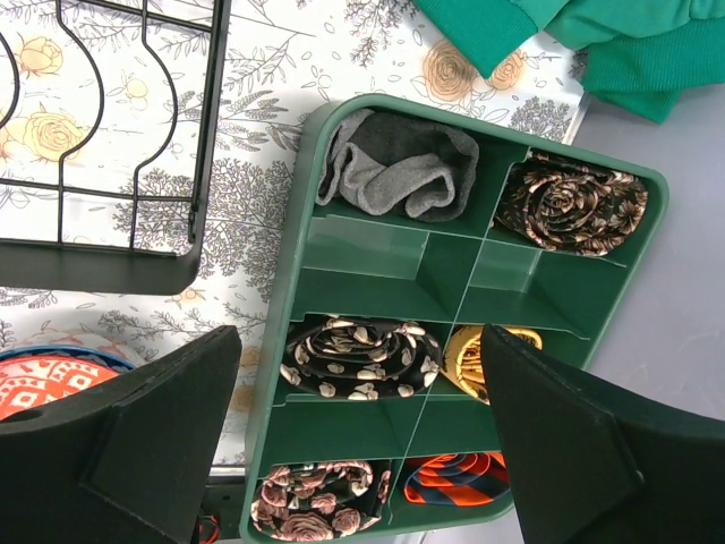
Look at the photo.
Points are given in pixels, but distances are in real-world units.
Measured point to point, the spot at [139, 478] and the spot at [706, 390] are 310 millimeters apart.
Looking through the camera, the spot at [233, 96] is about 259 millimeters away.
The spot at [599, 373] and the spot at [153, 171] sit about 338 millimeters from each other.
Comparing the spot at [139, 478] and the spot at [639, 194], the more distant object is the spot at [639, 194].
